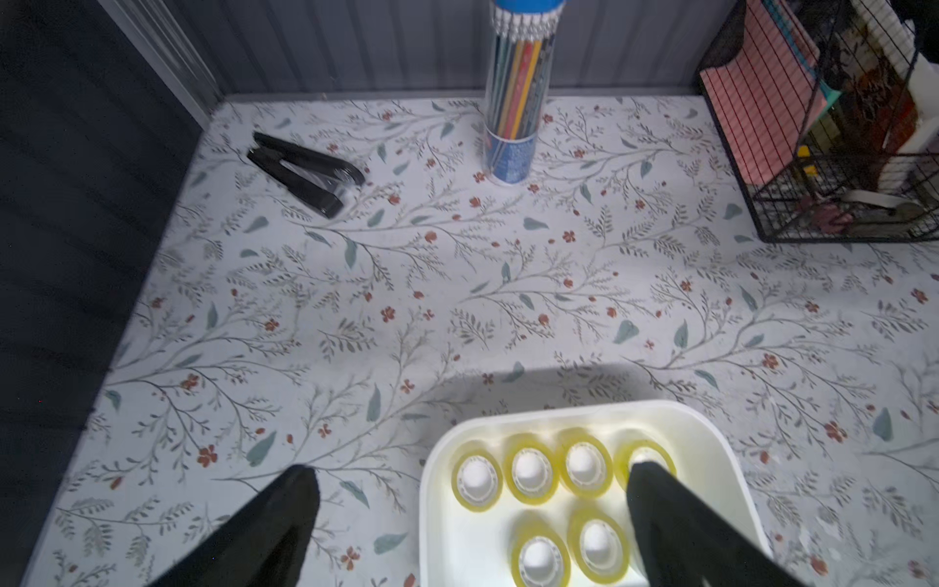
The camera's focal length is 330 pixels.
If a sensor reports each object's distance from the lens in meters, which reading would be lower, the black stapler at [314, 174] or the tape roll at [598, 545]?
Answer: the tape roll
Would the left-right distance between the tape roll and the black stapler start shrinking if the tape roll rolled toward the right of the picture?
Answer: no
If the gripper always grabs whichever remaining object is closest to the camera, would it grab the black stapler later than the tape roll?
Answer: yes
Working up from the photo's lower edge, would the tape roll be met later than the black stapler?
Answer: no
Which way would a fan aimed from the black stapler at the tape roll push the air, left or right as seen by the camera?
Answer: right
